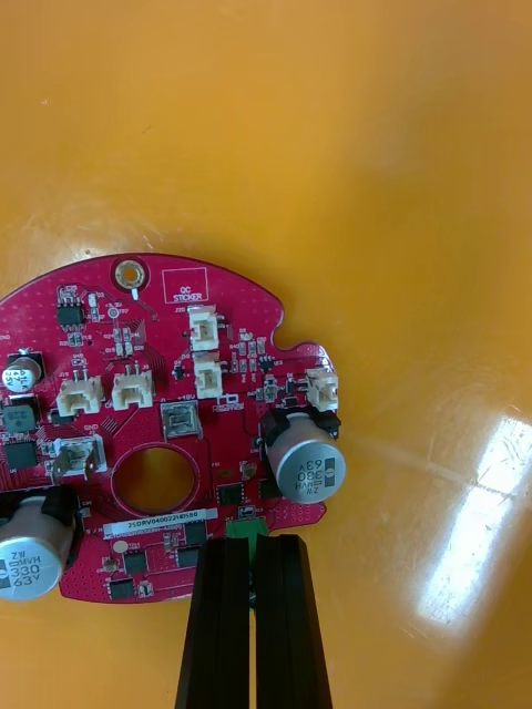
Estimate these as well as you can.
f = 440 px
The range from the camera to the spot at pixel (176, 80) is 9.8 centimetres.
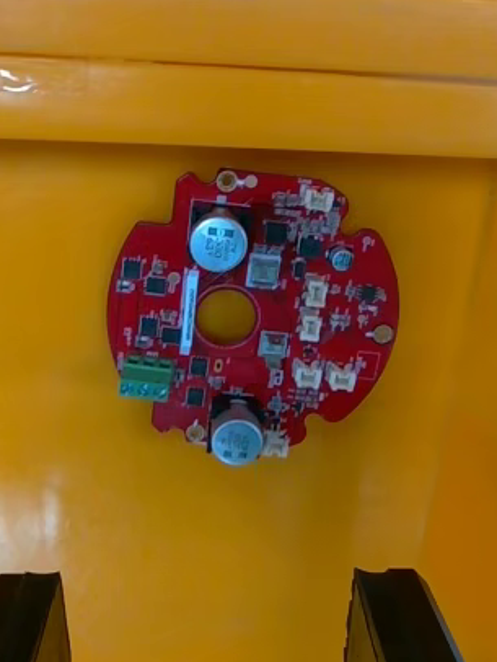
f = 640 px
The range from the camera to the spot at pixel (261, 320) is 20.1 centimetres.
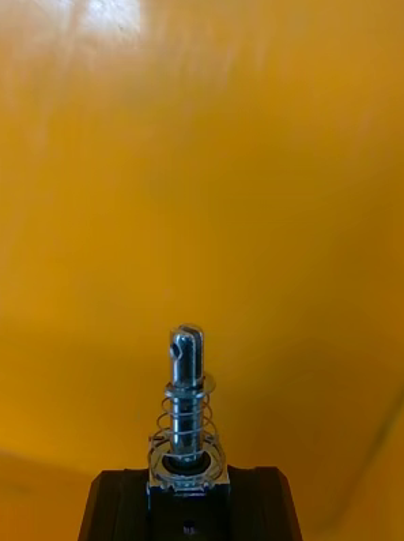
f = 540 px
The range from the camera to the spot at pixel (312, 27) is 15.4 centimetres.
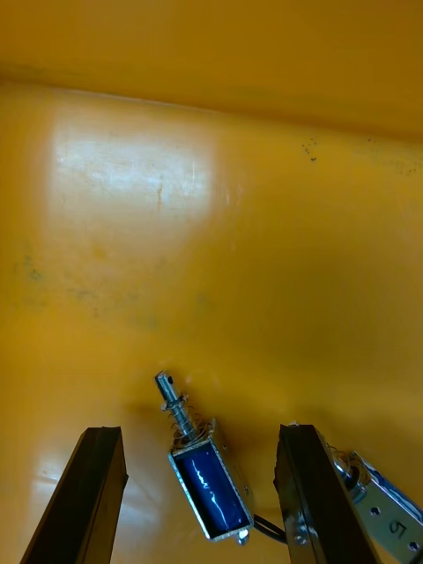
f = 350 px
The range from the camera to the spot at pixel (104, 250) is 11.4 centimetres.
